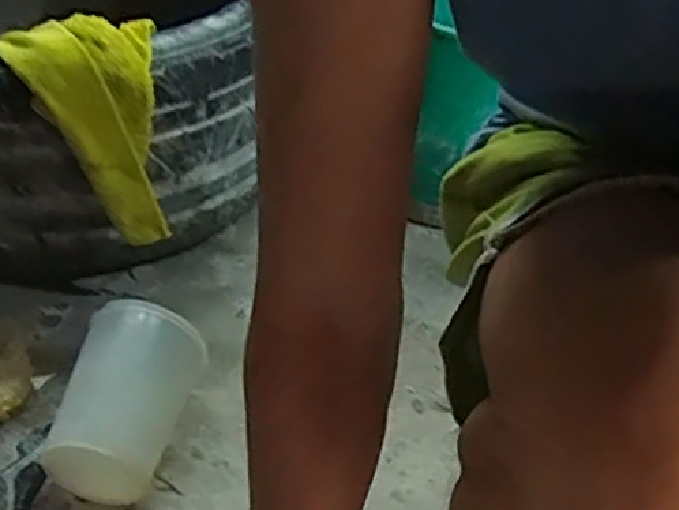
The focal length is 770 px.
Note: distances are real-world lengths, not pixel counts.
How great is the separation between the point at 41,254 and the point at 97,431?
0.820 feet

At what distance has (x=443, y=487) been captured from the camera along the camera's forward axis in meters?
0.713

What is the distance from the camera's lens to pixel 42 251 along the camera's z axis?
810 mm

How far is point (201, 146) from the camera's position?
86.1 centimetres

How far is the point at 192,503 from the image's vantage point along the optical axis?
2.192 ft

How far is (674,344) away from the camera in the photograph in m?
0.220

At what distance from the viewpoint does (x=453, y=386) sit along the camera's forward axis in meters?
0.414

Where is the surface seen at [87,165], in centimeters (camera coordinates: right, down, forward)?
(-23.3, -7.7, 74.4)

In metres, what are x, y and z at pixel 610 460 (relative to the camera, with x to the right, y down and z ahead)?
(0.079, 0.060, 0.217)

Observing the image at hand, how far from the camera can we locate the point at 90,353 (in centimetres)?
67.0

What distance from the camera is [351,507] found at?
1.376ft

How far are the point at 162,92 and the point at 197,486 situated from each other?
388mm

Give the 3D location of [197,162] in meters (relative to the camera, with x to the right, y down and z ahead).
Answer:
(-0.154, -0.092, 0.867)

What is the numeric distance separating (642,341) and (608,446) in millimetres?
33

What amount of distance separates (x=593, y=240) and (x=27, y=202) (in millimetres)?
633

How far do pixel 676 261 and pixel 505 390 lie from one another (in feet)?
0.247

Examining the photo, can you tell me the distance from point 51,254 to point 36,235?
31 mm

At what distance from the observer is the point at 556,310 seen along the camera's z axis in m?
0.284
